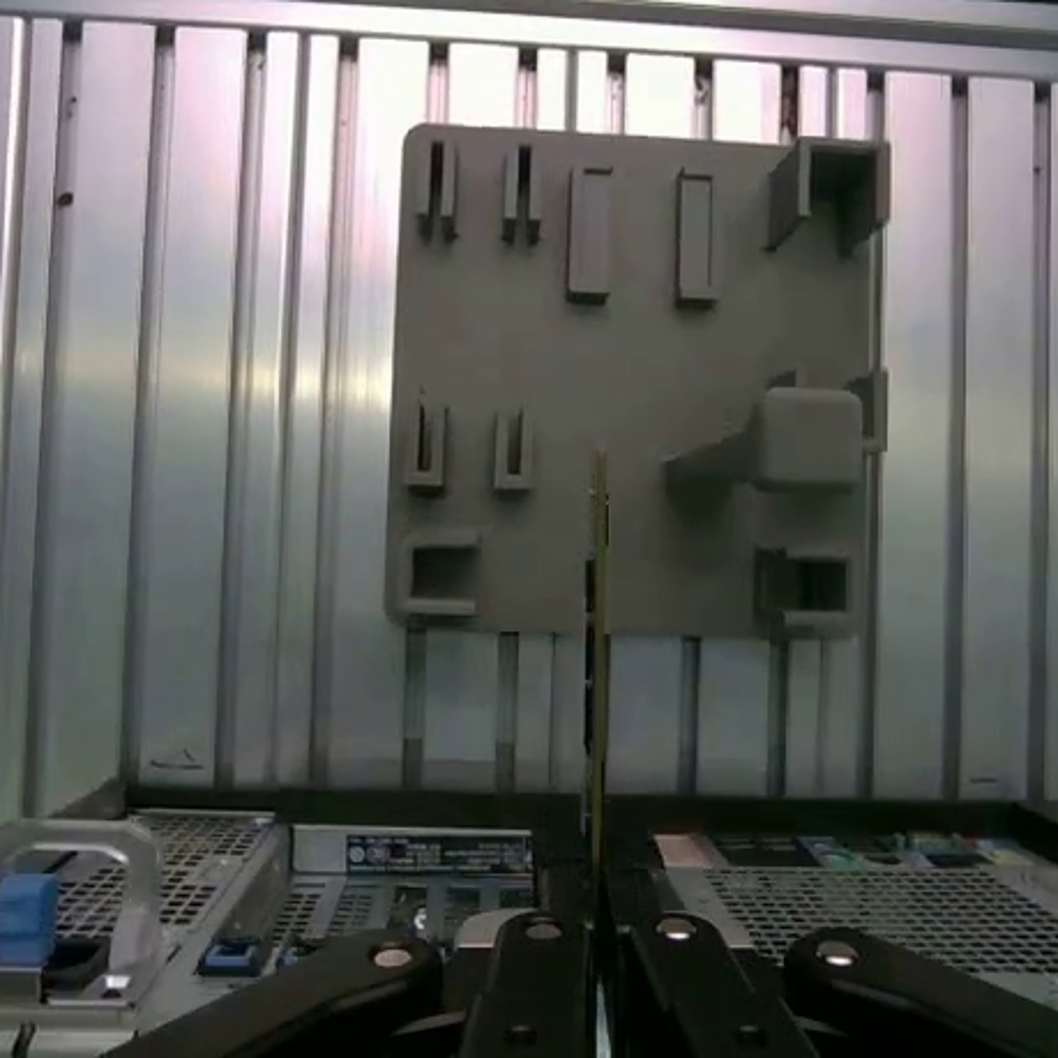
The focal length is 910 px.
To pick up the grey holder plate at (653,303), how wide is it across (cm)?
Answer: roughly 20.0 centimeters
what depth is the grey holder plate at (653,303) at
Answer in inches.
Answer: roughly 15.5 inches
